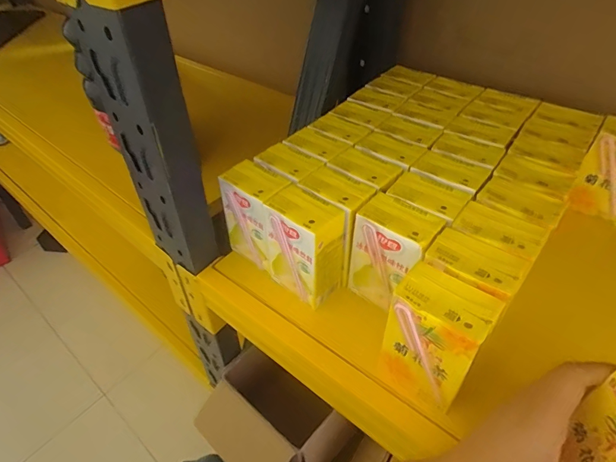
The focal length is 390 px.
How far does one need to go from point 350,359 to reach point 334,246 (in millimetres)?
128

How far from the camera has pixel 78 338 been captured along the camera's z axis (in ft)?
4.94

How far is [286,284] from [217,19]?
25.7cm

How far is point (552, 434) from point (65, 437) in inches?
44.11

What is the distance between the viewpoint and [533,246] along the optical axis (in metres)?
0.31

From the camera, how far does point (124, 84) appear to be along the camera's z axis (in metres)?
0.29

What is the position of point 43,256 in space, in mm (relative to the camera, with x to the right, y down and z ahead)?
(-974, 95, 1372)

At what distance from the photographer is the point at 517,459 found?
0.23 metres

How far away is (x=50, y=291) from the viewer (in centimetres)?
142.7

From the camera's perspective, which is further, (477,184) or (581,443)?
(477,184)

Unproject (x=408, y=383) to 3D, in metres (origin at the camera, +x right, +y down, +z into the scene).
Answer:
(0.083, 0.126, 0.329)

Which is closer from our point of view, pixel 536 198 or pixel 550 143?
pixel 536 198

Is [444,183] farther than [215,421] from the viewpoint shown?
No

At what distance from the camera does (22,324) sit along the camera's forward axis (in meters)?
1.38

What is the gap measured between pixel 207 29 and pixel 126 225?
168.4 centimetres

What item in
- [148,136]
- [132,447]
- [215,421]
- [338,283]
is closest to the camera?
[148,136]

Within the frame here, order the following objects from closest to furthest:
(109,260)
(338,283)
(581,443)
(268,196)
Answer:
(581,443)
(268,196)
(338,283)
(109,260)

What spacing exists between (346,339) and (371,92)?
30.6 cm

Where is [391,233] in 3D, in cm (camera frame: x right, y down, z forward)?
(6.8, 0.2, 32.6)

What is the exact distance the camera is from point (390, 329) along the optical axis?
0.31 m

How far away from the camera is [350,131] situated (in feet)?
1.45

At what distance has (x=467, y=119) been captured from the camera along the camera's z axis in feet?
1.51

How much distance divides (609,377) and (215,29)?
1.308 ft
